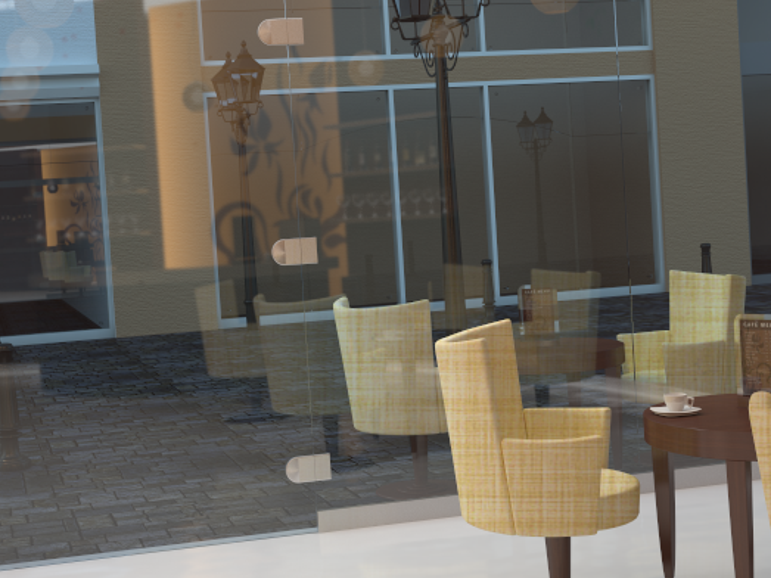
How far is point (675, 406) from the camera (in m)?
4.587
